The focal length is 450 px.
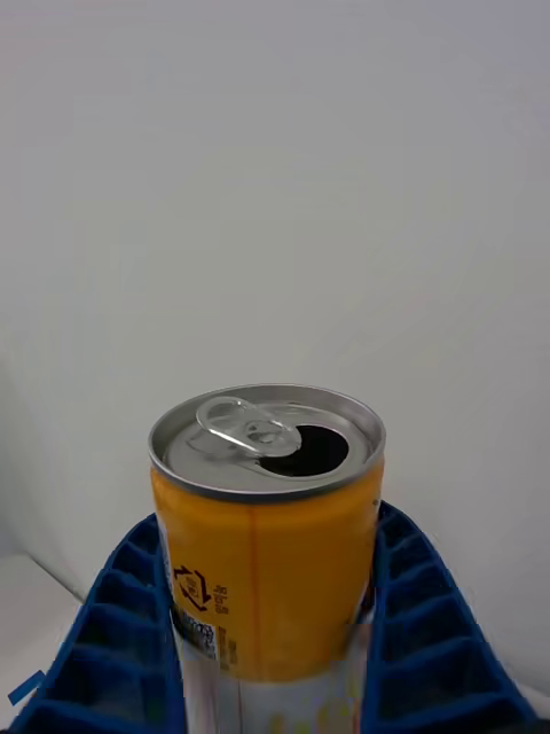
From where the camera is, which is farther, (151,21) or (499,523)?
(151,21)

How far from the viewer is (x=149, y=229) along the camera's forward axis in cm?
31.1

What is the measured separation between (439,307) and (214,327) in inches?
5.80

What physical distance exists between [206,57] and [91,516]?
476mm

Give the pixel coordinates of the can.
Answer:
(267,539)

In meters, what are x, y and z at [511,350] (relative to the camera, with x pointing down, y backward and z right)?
(-0.007, -0.190, 0.101)

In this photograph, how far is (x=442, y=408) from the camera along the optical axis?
217 millimetres

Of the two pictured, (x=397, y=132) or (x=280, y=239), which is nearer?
(x=397, y=132)

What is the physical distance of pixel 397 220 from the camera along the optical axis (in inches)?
8.16

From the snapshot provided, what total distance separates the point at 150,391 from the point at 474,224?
0.268 metres

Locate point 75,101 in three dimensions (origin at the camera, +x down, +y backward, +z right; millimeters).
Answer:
(-192, -321, -143)

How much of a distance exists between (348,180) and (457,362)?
3.97 inches

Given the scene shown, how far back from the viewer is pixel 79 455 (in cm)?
48.9

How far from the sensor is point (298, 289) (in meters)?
0.250

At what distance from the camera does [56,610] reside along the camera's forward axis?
0.599 metres

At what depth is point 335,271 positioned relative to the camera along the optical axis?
23.4 centimetres

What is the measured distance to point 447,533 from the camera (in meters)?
0.238

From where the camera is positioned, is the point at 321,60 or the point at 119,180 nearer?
the point at 321,60
